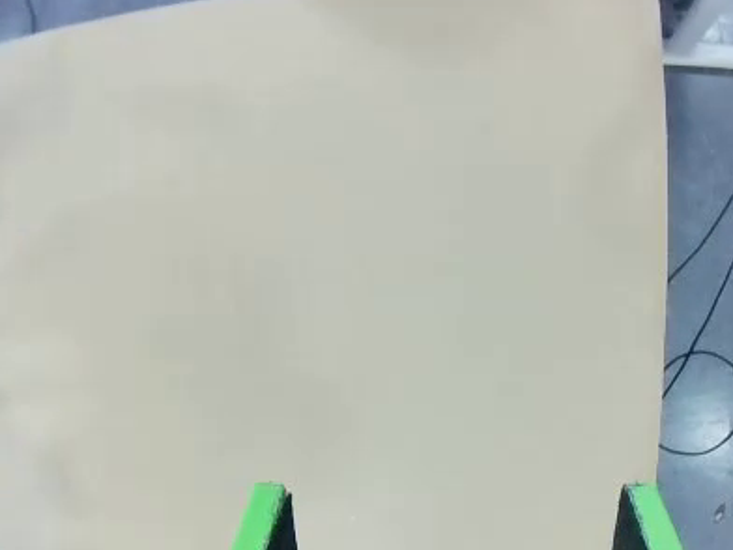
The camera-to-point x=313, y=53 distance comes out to 0.61 m.
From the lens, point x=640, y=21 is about 0.54 m away.
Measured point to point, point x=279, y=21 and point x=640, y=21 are 0.33 m apart.
